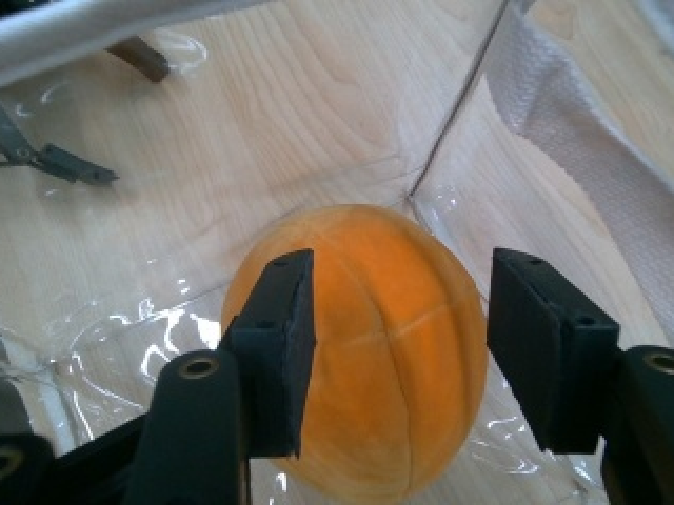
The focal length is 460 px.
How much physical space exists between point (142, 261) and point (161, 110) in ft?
0.335

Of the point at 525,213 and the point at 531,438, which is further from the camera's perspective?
the point at 525,213

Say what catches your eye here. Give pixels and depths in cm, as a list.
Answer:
- toy (382, 348): 13.7 cm

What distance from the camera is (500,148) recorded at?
0.298 m

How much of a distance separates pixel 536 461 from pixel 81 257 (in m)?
0.292

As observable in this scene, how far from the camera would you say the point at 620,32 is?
1.044 feet

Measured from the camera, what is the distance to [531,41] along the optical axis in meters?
0.110

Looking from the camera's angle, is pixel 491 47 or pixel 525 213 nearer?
pixel 491 47

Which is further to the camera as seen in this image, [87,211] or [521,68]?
[87,211]

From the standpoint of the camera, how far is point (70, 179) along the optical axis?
0.911ft

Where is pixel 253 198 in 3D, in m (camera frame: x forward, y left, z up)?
(0.291, 0.052, 0.034)

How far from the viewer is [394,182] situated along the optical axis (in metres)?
0.293

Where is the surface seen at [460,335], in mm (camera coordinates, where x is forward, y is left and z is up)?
(159, -43, -29)

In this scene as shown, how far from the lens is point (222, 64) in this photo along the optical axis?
1.033ft

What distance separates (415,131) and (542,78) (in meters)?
0.189

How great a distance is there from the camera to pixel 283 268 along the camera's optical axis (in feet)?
0.321

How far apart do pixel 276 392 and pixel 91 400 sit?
0.773 feet

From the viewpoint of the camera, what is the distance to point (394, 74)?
0.312 meters
